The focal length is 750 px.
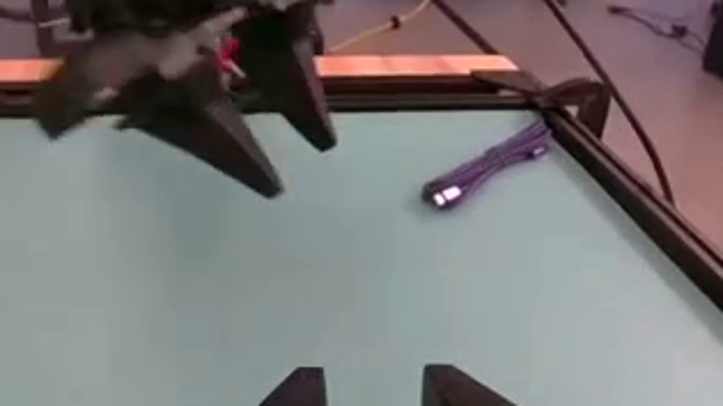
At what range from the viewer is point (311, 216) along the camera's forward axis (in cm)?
52.0

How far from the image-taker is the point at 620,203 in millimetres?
570

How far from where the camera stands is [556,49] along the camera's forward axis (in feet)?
11.955

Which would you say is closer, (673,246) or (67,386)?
(67,386)

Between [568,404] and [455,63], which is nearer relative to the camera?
[568,404]

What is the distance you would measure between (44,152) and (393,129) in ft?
0.952

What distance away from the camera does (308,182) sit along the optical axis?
1.854 ft

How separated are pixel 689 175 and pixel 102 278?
2.424 metres

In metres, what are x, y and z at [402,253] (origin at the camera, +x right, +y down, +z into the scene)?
(0.026, 0.034, 0.489)

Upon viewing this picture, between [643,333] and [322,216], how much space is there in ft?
0.721

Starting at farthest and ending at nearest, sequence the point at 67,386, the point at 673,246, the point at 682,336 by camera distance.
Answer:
1. the point at 673,246
2. the point at 682,336
3. the point at 67,386

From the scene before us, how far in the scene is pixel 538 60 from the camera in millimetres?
3492

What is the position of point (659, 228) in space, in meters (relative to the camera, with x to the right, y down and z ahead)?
(0.204, 0.018, 0.524)

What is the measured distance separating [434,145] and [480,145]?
1.55 inches

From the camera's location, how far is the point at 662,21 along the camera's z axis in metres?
4.155

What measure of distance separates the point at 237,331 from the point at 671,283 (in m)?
0.275

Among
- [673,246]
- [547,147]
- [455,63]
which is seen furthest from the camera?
[455,63]

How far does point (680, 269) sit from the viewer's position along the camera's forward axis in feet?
1.626

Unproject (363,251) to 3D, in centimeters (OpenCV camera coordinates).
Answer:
(0.1, 3.2, 48.6)

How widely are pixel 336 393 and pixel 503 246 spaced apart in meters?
0.186

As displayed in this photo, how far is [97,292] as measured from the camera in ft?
1.400

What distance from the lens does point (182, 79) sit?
30.5 cm
